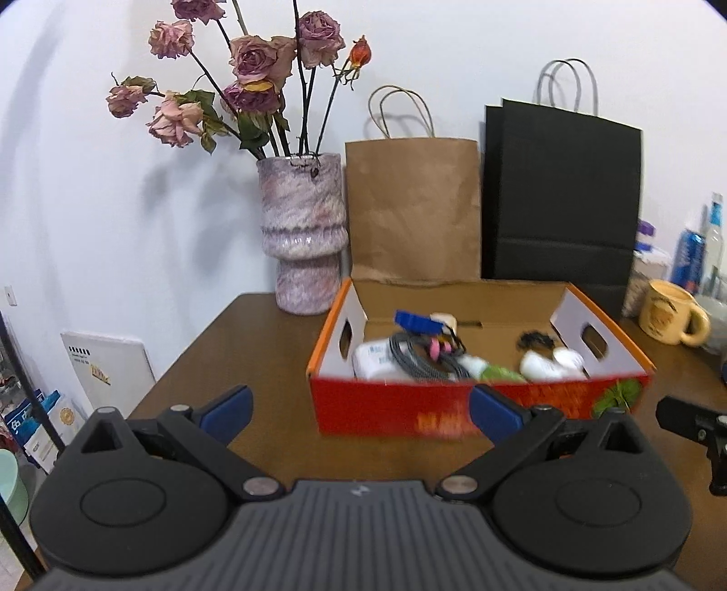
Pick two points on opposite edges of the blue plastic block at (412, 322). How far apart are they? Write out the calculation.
True size ≈ 5.6 cm
Endpoints: (394, 318), (443, 330)
Apparent size = sqrt((443 - 394)^2 + (330 - 318)^2) = 50 px
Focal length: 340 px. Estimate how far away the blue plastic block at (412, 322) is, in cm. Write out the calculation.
Distance = focal length * true size / apparent size = 340 * 5.6 / 50 = 38.1 cm
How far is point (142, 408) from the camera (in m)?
0.313
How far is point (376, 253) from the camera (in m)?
0.525
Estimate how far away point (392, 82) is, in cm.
46.3
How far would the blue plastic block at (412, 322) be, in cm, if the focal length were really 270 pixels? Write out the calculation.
Distance = focal length * true size / apparent size = 270 * 5.6 / 50 = 30.2 cm
